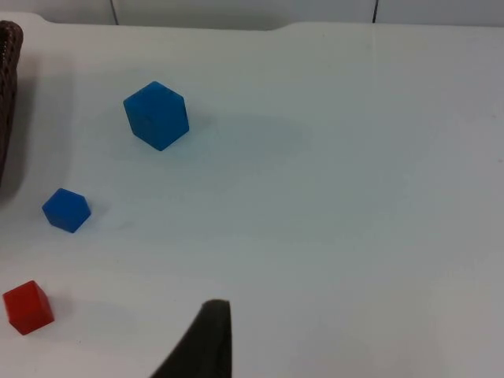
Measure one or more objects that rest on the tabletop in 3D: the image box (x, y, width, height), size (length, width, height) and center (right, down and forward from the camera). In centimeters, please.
red cube: [3, 280, 51, 55], [3.2, 3.2, 2.7], [-19.0, 10.4, 41.4] cm
blue cube: [43, 188, 48, 45], [3.3, 3.0, 2.7], [-18.4, 2.5, 48.3] cm

